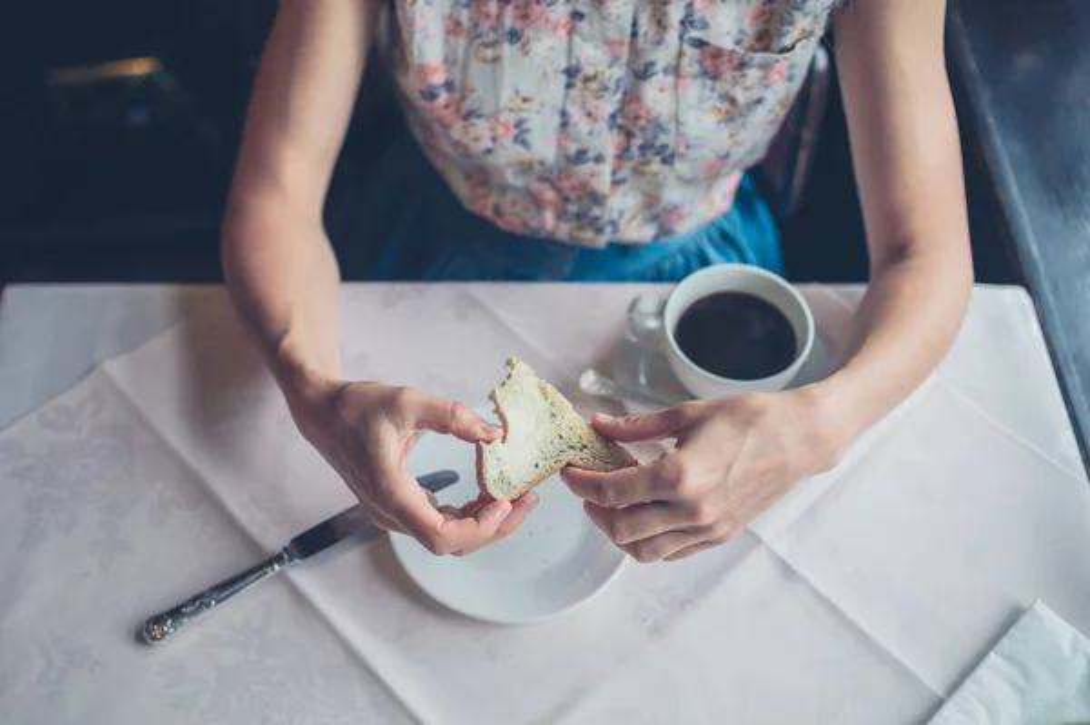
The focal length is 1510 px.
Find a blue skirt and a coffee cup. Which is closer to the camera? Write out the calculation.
Blue skirt: at (484, 249), depth ≈ 116.7 cm
Coffee cup: at (760, 309), depth ≈ 97.0 cm
Compare the depths: 97.0 < 116.7
Answer: coffee cup
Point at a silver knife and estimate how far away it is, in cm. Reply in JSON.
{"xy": [278, 562], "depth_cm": 90.6}
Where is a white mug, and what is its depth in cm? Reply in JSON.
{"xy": [743, 286], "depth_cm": 97.3}
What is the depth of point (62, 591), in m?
0.904
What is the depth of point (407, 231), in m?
1.216
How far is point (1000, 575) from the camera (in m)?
0.912
